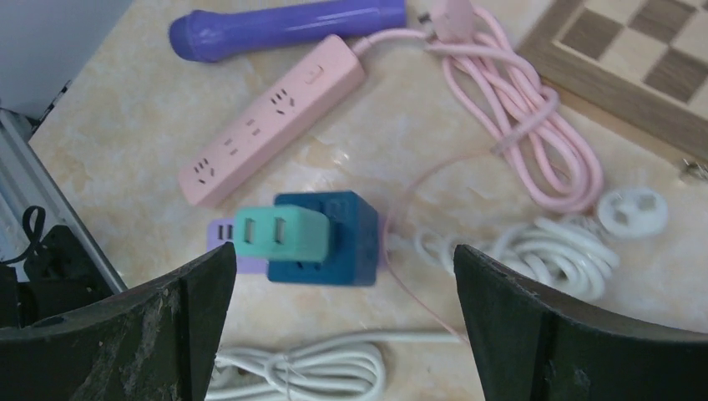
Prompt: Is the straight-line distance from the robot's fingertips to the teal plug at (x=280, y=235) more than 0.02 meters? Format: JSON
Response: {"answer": true}

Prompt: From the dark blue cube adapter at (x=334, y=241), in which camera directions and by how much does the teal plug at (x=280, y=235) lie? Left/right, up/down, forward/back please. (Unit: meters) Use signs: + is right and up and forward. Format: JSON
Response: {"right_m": -0.026, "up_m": 0.007, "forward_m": -0.035}

